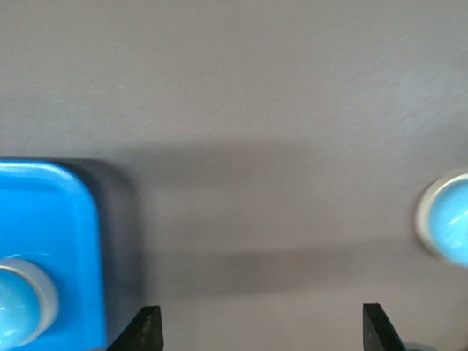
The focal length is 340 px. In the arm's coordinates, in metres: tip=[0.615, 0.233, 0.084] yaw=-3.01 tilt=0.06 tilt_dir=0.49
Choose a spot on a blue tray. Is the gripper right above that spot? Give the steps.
Blue tray: at (48, 207)
Going straight down, the gripper lands at: (274, 251)
Offset right in the picture ≈ -0.165 m
Offset up in the picture ≈ 0.034 m
Picture right, in the arm's axes = (cos(yaw), sin(yaw)) = (cos(-3.01), sin(-3.01)) = (-0.991, -0.131)
Picture up, in the arm's axes = (-sin(yaw), cos(yaw)) = (0.131, -0.991)
Move = offset right × picture right + offset up × picture up = -0.165 × (-0.991, -0.131) + 0.034 × (0.131, -0.991) = (0.168, -0.012) m
Target = tip + move = (0.615, 0.233) + (0.168, -0.012) = (0.783, 0.221) m
Length of the move = √(0.168² + (-0.012)²) = 0.168 m
Lined up (within 0.02 m)? 0.168 ≥ 0.02, so no
